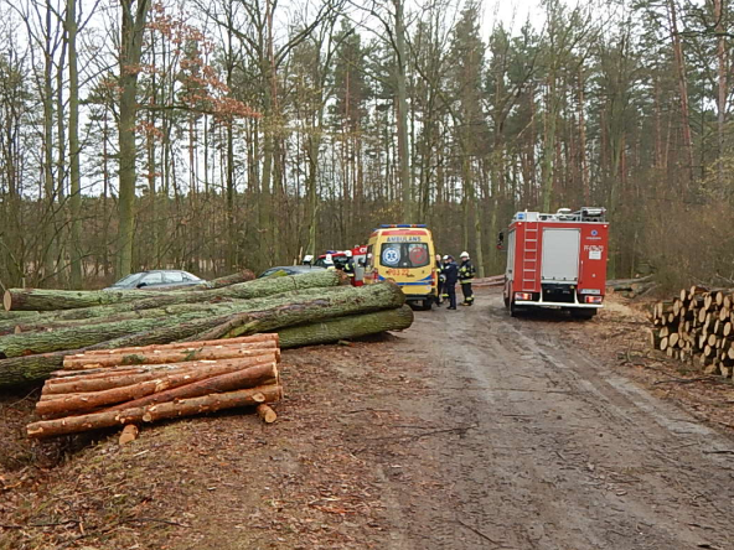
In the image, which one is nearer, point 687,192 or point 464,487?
point 464,487

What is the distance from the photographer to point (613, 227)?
30461 millimetres

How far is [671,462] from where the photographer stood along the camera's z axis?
564cm

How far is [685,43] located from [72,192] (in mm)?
24508

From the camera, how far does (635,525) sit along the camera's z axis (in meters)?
4.33

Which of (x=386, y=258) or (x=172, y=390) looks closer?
(x=172, y=390)

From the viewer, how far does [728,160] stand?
2048 cm

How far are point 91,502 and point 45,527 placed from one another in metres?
0.36

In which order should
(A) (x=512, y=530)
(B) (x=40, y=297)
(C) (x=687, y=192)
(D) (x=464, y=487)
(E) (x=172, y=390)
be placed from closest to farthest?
(A) (x=512, y=530) → (D) (x=464, y=487) → (E) (x=172, y=390) → (B) (x=40, y=297) → (C) (x=687, y=192)

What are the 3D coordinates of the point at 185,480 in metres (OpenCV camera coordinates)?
(-1.51, 1.70, 4.83)

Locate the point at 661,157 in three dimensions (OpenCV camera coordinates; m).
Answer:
(16.75, -6.66, 35.01)

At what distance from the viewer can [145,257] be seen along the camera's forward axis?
25451 mm

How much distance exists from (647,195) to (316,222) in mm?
16684

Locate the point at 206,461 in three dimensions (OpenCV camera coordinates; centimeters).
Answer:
(-144, 167, 522)

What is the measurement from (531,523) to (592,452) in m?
1.85

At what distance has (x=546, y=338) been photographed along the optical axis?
529 inches

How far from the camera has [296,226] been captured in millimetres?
31834

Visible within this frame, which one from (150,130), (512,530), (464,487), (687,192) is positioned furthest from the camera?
(687,192)

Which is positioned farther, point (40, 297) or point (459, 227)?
point (459, 227)

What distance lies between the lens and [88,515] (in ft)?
14.6

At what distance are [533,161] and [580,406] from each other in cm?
3364

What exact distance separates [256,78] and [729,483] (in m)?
25.7

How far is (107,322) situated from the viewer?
8860mm
